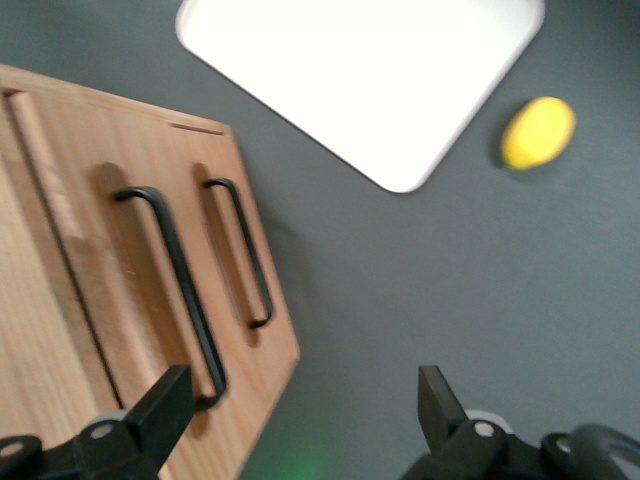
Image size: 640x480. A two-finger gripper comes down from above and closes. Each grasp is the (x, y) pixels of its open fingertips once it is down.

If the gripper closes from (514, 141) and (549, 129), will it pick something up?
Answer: No

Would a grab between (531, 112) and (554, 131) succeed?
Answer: No

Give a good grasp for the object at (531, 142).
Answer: [[504, 118], [558, 153]]

